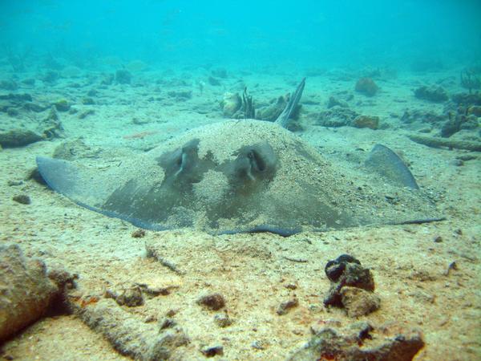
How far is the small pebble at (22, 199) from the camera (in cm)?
407.0
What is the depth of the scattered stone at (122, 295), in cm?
206.4
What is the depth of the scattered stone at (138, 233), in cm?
323.4
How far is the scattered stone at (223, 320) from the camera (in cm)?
192.4
